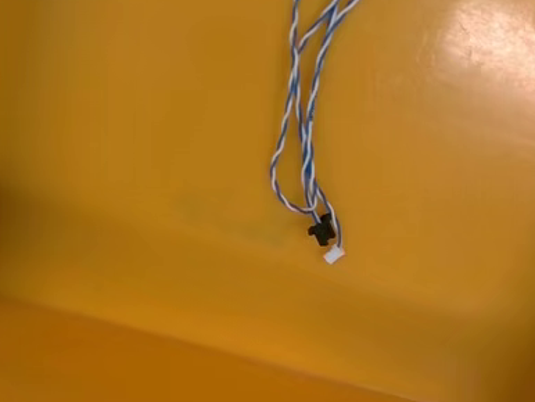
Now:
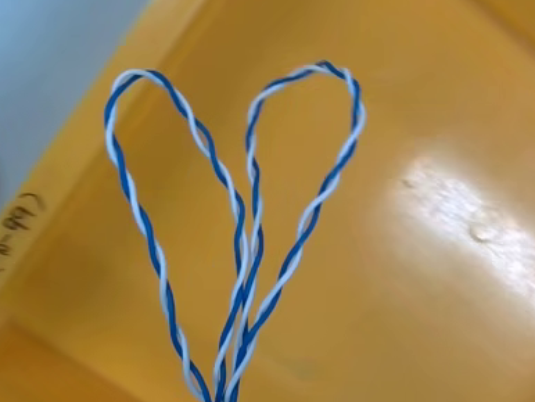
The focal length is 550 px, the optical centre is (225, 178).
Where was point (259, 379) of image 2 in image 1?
[227, 255]
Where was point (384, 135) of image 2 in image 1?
out of view
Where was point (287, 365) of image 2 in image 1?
[252, 230]
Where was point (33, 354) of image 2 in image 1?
out of view
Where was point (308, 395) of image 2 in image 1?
[291, 257]
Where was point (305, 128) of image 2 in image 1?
out of view
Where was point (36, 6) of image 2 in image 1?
out of view
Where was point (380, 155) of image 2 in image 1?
out of view
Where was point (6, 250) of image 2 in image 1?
out of view
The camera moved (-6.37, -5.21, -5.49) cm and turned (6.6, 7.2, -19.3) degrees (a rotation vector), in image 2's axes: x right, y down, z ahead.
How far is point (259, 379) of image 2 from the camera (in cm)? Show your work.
Same point in image 1: (227, 255)
Lens distortion: small
With the camera's turn undone = (227, 255) rotated by (-6.6, -7.2, 19.3) degrees = (121, 305)
Disparity in x = 121 − 259 = -138 px
Pixels from centre = 121 − 225 = -104 px
Depth = (focal length × move right − pixels from centre × move ahead) ÷ disparity = (550 × (-6.37) − (-104) × (-5.49)) ÷ (-138) = (-3503.5 − 570.96) ÷ (-138) = -4074.46 ÷ (-138) = 29.5 cm
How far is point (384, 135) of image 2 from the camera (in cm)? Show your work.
Same point in image 1: out of view, so can't triangulate
Estimated depth ≈ 27.6 cm
